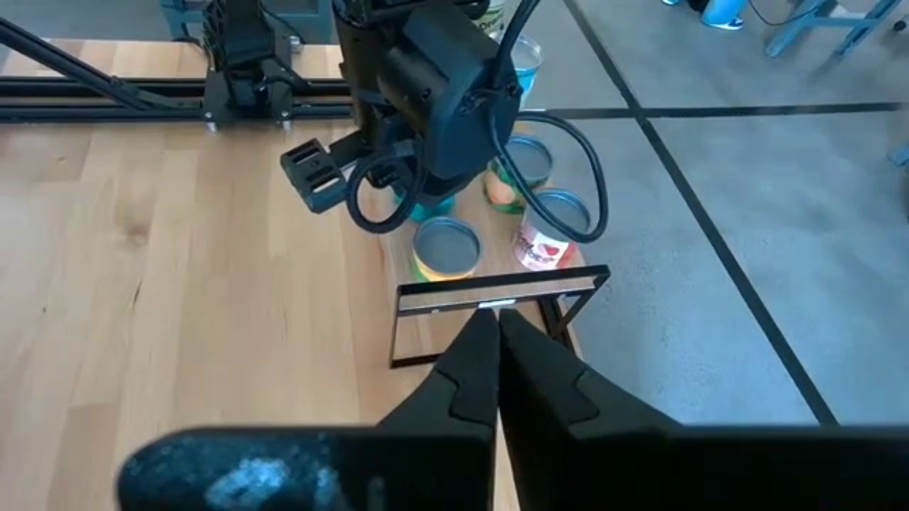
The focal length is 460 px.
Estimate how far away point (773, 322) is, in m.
1.715
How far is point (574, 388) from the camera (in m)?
0.066
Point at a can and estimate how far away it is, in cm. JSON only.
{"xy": [446, 240], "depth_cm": 42.0}
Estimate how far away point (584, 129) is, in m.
2.166
